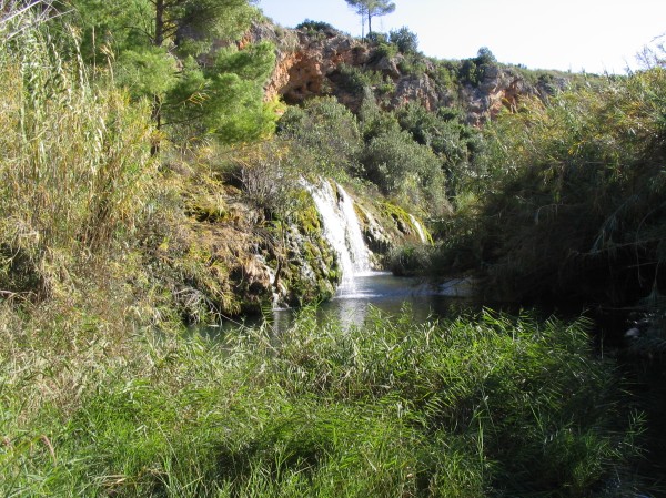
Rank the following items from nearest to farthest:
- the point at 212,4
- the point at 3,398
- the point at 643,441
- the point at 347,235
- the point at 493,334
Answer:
the point at 3,398
the point at 643,441
the point at 493,334
the point at 212,4
the point at 347,235

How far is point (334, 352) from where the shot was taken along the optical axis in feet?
20.5

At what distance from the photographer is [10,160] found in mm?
5379

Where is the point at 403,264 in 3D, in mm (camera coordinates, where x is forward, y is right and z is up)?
(17047, 1777, -392)

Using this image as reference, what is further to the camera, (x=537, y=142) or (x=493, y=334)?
(x=537, y=142)

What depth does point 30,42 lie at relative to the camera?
19.1 ft

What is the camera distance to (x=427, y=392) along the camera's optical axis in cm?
570

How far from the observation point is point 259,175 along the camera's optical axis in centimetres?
1322

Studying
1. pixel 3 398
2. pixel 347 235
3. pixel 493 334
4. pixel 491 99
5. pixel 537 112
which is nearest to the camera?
pixel 3 398

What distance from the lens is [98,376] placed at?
486cm

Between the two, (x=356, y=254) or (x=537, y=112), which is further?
(x=356, y=254)

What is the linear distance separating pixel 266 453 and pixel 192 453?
1.51 feet

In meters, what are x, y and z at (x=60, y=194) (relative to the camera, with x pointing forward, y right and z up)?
(5.89, -2.37, 0.47)

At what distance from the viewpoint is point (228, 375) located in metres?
5.38

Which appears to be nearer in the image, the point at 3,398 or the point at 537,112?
the point at 3,398

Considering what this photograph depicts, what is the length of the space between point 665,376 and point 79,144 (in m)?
6.12

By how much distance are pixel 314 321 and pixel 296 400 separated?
68.1 inches

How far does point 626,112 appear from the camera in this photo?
822 cm

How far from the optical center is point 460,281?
1119cm

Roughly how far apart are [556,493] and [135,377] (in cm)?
310

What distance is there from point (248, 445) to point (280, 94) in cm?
2732

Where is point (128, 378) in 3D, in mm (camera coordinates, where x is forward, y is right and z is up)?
(4973, -1506, -955)

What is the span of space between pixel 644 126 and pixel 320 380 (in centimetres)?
483
